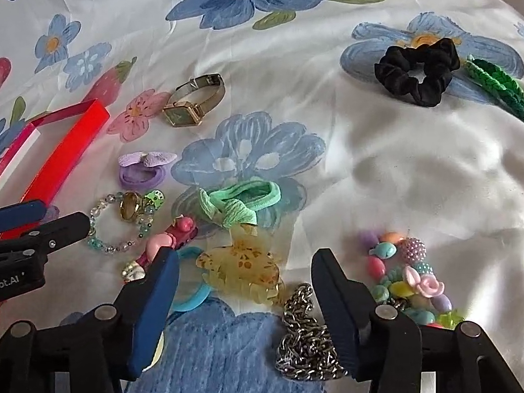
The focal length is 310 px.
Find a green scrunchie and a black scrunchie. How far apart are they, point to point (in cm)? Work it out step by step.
Green scrunchie: at (221, 207), depth ≈ 18.1 cm
Black scrunchie: at (441, 59), depth ≈ 18.1 cm
Offset in the image plane ≈ 19.2 cm
Depth offset = 18.1 - 18.1 = 0.0 cm
Total distance = sqrt(offset in the image plane^2 + depth offset^2) = sqrt(19.2^2 + 0.0^2) = 19.2 cm
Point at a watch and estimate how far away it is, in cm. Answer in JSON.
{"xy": [180, 113], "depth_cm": 26.9}
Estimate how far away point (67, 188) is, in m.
0.274
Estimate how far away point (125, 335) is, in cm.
6.8
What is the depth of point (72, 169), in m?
0.292
